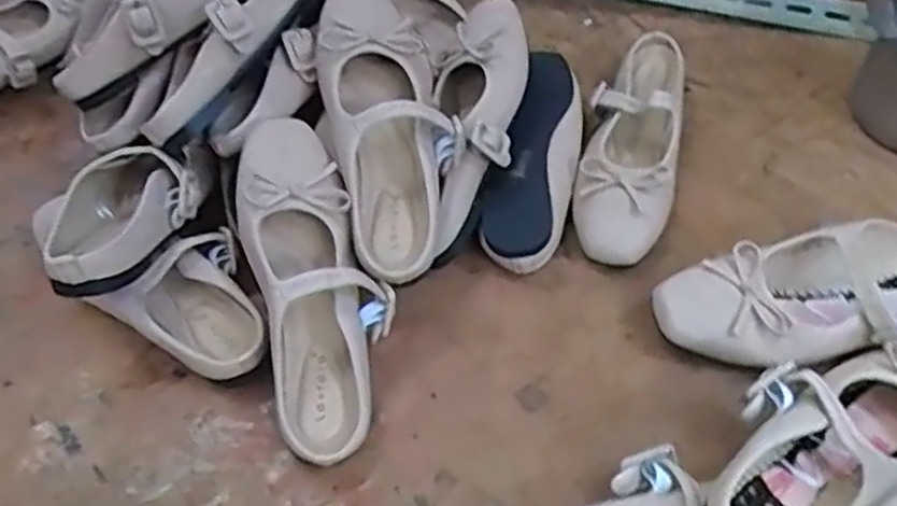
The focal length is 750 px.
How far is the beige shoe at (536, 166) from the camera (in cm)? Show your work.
Edges: (559, 54), (508, 270)
Actual size across the line of sight ≈ 18.3 cm
Size in pixels = √((559 − 508)² + (270 − 54)²) = 222 px
Distance from the camera = focal length × actual size / size in pixels = 750 × 18.3 / 222 = 61.8 cm
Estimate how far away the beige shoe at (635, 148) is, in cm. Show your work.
Edges: (647, 32), (616, 266)
Actual size across the line of sight ≈ 19.8 cm
Size in pixels = √((647 − 616)² + (266 − 32)²) = 236 px
Distance from the camera = focal length × actual size / size in pixels = 750 × 19.8 / 236 = 62.9 cm
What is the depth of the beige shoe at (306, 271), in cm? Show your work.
Edges: (275, 119), (348, 457)
Actual size across the line of sight ≈ 23.9 cm
Size in pixels = √((348 − 275)² + (457 − 119)²) = 346 px
Distance from the camera = focal length × actual size / size in pixels = 750 × 23.9 / 346 = 51.8 cm
